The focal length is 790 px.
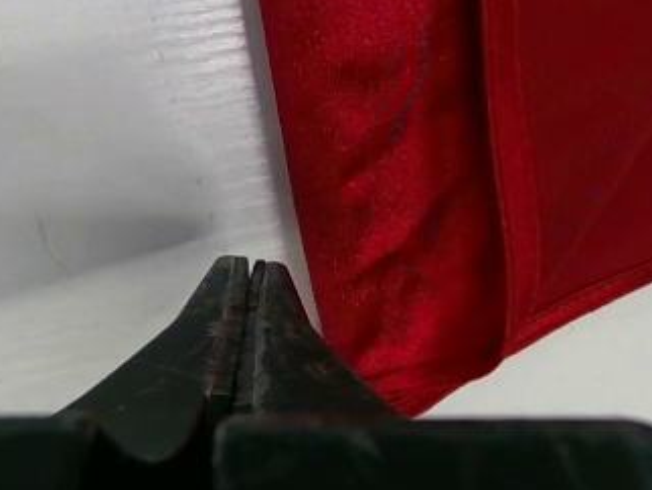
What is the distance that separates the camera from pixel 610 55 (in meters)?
0.17

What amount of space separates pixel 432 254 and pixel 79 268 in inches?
2.98

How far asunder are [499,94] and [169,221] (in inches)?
2.86

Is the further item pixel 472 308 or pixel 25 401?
pixel 472 308

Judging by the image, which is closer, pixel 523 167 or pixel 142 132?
pixel 142 132

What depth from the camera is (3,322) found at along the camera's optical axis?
153 mm

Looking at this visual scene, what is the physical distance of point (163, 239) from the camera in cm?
15.8

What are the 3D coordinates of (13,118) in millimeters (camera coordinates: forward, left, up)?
(133, 54, 22)

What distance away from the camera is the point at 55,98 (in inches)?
5.28

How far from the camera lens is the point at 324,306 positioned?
6.91 inches

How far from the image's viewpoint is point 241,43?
0.14m

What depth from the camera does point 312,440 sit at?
1.34 inches

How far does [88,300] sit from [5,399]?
2.8 centimetres

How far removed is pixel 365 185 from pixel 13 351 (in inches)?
3.09

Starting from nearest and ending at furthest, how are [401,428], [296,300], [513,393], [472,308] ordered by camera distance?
[401,428]
[296,300]
[472,308]
[513,393]

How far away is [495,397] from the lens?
0.22 meters

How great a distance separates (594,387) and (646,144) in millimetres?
82

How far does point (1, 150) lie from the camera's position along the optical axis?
5.32 inches

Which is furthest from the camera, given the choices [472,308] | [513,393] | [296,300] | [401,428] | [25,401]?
[513,393]

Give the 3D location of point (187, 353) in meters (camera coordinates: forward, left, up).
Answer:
(0.097, 0.017, -0.013)

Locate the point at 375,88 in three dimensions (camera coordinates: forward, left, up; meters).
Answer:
(0.152, -0.009, 0.030)

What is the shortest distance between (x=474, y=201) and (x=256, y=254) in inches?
1.95

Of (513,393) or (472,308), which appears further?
(513,393)
